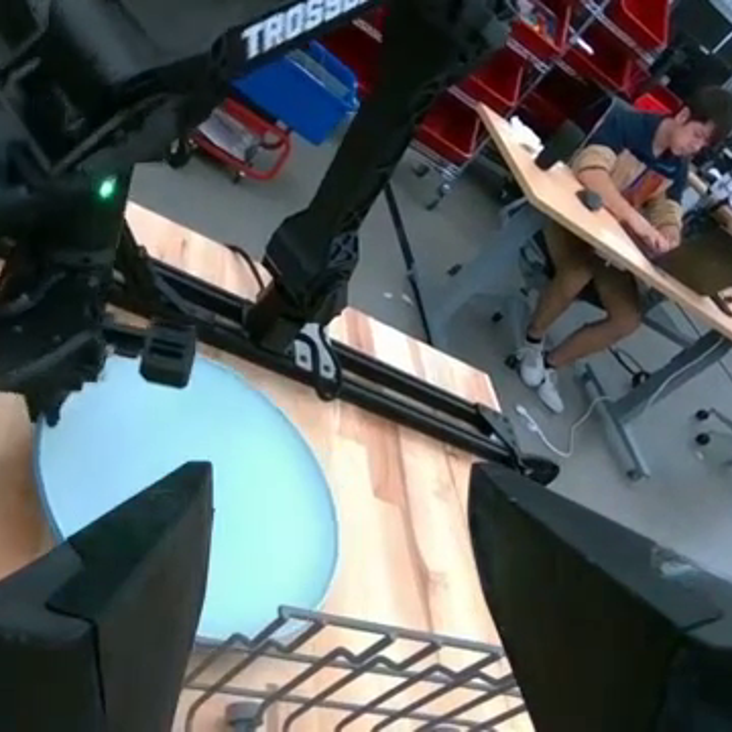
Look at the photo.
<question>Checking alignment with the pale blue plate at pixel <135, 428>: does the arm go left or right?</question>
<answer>Left, I think.</answer>
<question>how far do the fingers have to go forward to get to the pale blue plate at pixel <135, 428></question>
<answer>Roughly 375 millimeters ahead of the tips.</answer>
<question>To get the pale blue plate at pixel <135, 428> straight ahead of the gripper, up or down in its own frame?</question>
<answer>Move the gripper down.</answer>
